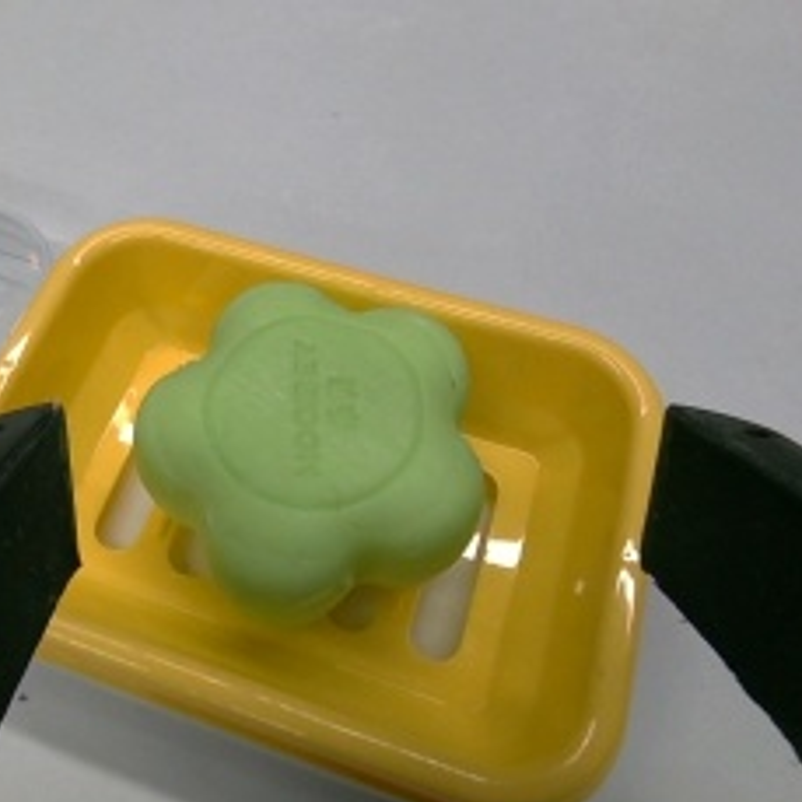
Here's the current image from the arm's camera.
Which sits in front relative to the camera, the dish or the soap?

the soap

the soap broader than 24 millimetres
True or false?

true

